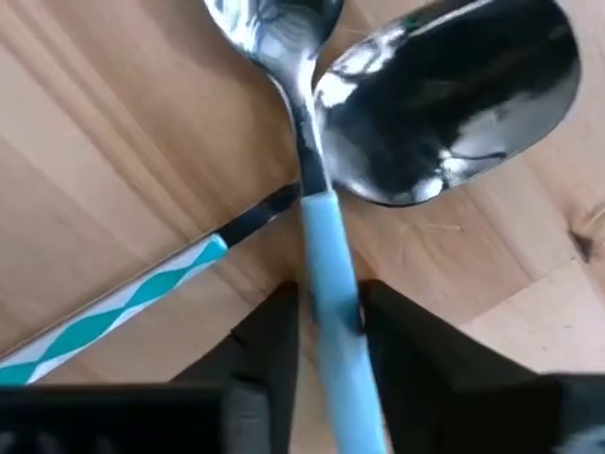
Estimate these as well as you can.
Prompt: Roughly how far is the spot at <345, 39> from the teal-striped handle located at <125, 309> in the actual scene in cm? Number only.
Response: 7.9

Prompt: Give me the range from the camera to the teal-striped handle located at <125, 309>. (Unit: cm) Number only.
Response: 9.9

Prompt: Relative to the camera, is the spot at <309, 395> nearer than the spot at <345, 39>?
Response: no

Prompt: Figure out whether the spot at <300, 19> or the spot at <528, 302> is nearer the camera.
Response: spot at <300, 19>

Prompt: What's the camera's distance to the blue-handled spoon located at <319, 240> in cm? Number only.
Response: 8.8

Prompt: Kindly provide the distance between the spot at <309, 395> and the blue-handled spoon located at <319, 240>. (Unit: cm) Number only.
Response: 5.5

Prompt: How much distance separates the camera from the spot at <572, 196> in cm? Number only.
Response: 9.8

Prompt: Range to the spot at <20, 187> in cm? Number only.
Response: 8.9

